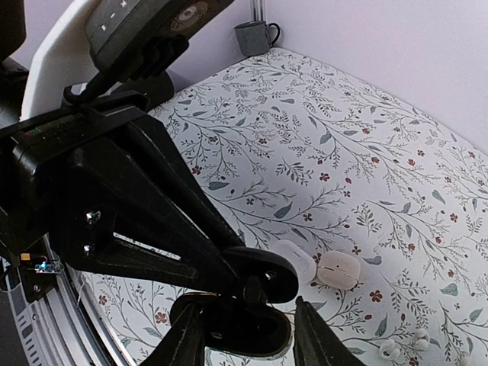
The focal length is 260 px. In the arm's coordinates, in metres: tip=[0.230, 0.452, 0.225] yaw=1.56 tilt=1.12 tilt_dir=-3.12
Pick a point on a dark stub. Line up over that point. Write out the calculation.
Dark stub: at (253, 290)
Where the gripper would land: (248, 314)
Offset right in the image ≈ 0.003 m
Offset up in the image ≈ 0.009 m
Image right, in the arm's axes = (cos(yaw), sin(yaw)) = (cos(1.56), sin(1.56)) = (0.011, 1.000)
Image up, in the arm's axes = (-sin(yaw), cos(yaw)) = (-1.000, 0.011)
Move = offset right × image right + offset up × image up = 0.003 × (0.011, 1.000) + 0.009 × (-1.000, 0.011) = (-0.009, 0.003) m
New position = tip + move = (0.230, 0.452) + (-0.009, 0.003) = (0.221, 0.455) m
Length of the move = √((-0.009)² + 0.003²) = 0.009 m
Lined up to begin with (within 0.02 m)? 0.009 < 0.02, so yes
